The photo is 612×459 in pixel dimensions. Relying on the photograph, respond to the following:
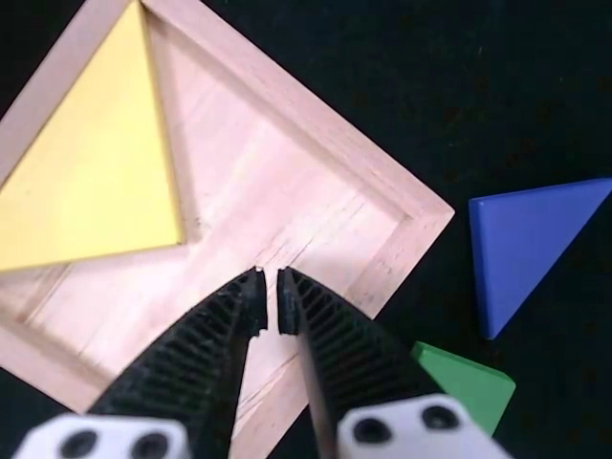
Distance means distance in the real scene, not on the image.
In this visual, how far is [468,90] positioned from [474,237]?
4.8 cm

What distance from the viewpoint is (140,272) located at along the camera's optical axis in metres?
0.14

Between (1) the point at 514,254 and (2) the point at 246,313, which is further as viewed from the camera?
(1) the point at 514,254

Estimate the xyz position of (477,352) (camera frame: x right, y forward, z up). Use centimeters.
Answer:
(6.2, 15.2, -4.5)

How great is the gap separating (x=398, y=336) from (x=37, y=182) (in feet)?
0.40

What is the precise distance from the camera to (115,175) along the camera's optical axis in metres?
0.13

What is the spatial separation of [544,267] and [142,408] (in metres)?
0.13

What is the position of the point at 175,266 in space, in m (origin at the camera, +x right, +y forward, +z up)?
(-0.040, 0.138, -0.014)

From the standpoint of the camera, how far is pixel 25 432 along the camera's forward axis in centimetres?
13.9

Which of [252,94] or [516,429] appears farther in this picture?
[516,429]

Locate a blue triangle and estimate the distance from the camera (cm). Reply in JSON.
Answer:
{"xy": [526, 240], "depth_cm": 14.1}

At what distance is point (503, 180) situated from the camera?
5.74 inches

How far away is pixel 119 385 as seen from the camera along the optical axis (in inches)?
3.38

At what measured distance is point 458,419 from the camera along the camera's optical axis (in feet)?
0.25

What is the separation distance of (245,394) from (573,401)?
0.12 m

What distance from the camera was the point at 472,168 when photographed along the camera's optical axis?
0.14m

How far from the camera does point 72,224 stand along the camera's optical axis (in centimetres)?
12.6

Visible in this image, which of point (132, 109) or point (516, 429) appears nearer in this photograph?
point (132, 109)
